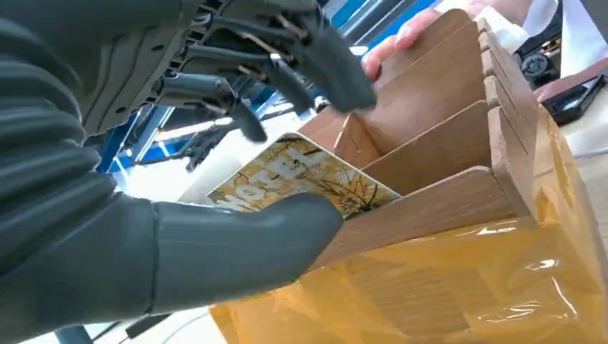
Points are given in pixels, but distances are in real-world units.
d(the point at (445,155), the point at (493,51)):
0.062 m
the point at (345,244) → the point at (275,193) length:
0.040 m
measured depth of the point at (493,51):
0.149 m
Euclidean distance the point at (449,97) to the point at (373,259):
0.131 m
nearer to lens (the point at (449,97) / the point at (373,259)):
the point at (373,259)
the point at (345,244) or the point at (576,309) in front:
the point at (576,309)
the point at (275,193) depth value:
0.117 m
